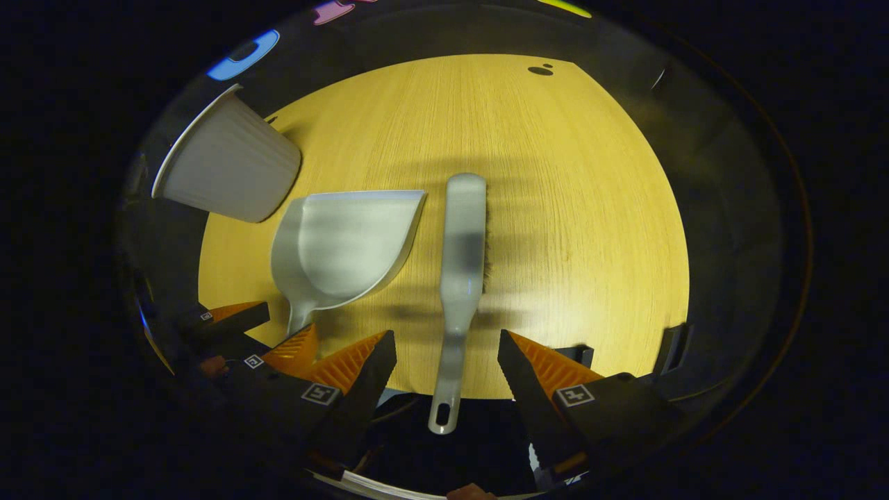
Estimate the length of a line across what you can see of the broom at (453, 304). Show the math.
True span ≈ 3.1 cm
Edges: (441, 303), (477, 306)
Apparent span = sqrt((477 - 441)^2 + (306 - 303)^2) = 36 px
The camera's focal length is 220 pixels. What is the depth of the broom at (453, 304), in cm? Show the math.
Distance = focal length * true span / apparent span = 220 * 3.1 / 36 = 18.9 cm
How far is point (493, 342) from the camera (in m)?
0.217
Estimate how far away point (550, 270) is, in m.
0.222
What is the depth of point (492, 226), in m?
0.240
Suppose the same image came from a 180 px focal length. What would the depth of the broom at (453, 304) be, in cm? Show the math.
Distance = focal length * true span / apparent span = 180 * 3.1 / 36 = 15.5 cm
